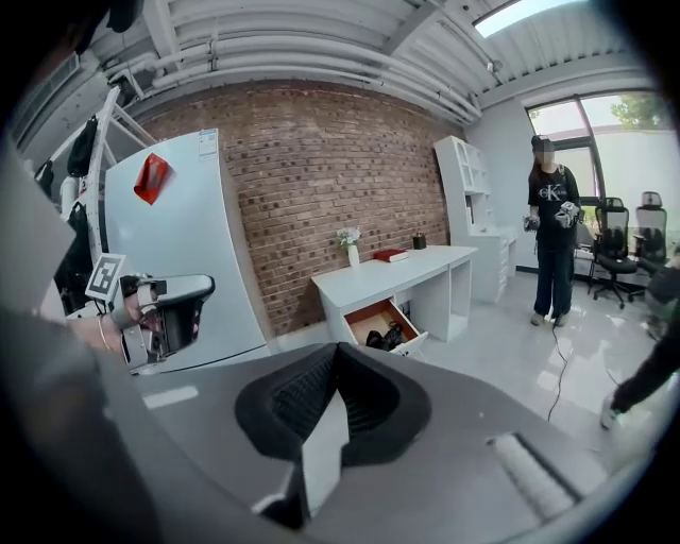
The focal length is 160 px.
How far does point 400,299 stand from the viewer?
4.777ft

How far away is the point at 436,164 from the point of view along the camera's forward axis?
1.648m

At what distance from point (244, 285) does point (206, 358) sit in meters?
0.333

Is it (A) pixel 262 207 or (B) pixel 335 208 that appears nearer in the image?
(A) pixel 262 207

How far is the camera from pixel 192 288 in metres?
0.171

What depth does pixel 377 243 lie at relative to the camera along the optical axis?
1.433 meters

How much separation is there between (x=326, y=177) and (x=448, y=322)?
151.3cm

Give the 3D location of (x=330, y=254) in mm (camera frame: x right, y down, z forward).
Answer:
(-80, -88, 1276)

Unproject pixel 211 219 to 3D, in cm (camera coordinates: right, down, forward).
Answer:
(-42.3, -15.1, 43.5)

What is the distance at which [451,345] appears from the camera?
1.109 meters

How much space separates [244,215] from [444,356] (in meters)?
1.823

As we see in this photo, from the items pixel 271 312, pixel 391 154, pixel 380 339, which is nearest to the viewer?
pixel 380 339

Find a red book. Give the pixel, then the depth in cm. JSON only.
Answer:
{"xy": [391, 254], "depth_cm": 123.2}

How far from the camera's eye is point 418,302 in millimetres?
1407

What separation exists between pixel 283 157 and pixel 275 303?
1101mm

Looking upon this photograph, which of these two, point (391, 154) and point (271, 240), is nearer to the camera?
point (271, 240)

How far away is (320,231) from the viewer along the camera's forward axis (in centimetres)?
122.2

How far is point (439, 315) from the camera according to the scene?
3.907 feet
